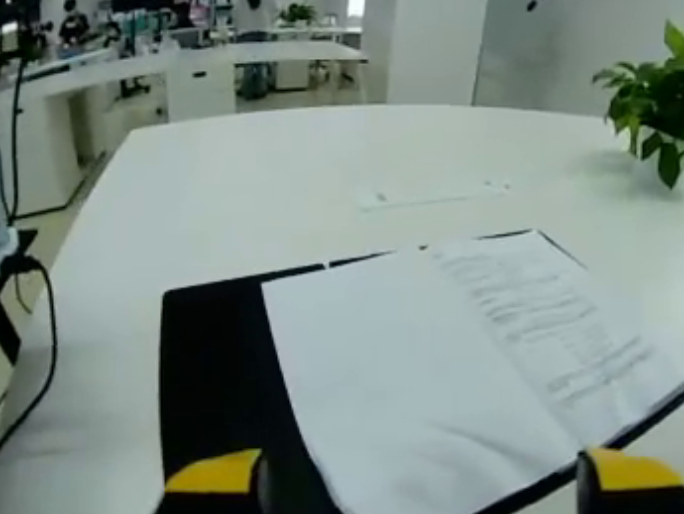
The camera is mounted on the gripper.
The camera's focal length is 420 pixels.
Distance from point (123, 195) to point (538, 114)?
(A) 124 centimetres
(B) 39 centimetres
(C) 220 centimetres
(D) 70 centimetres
A
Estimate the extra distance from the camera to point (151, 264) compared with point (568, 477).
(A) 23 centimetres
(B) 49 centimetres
A
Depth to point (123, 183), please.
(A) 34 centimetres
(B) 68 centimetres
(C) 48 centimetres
B
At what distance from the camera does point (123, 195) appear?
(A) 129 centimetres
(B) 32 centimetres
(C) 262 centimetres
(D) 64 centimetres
D
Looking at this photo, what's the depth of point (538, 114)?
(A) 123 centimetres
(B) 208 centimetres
A
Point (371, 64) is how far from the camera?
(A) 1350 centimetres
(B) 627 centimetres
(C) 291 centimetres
C
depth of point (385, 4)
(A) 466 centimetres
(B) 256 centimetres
B
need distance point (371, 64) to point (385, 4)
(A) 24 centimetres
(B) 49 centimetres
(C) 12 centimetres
B
